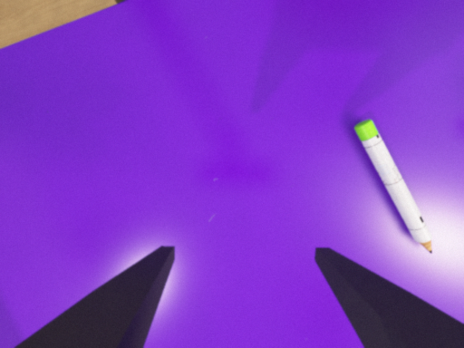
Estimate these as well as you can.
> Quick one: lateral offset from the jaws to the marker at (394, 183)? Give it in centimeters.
right: 14.3 centimeters
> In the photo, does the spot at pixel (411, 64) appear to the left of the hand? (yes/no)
no
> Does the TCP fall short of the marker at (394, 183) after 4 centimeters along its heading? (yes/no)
yes
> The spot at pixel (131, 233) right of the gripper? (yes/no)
no
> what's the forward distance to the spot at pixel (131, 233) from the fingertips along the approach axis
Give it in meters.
about 0.113 meters
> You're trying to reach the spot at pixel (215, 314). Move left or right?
left
